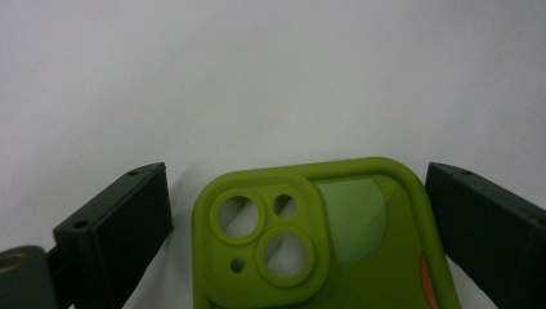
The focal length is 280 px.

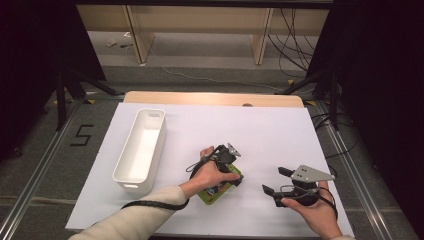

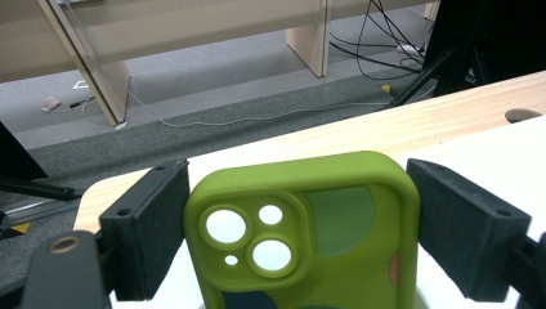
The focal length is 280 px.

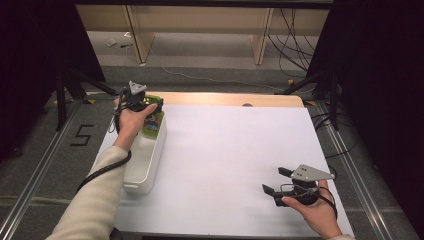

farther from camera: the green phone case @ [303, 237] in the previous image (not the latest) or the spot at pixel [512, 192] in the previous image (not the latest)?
the spot at pixel [512, 192] in the previous image (not the latest)
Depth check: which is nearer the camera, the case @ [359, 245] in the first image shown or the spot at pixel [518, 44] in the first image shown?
the case @ [359, 245] in the first image shown
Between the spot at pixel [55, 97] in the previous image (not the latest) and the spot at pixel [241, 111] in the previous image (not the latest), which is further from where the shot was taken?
the spot at pixel [55, 97] in the previous image (not the latest)
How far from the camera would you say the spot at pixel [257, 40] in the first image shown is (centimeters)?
13.1 cm
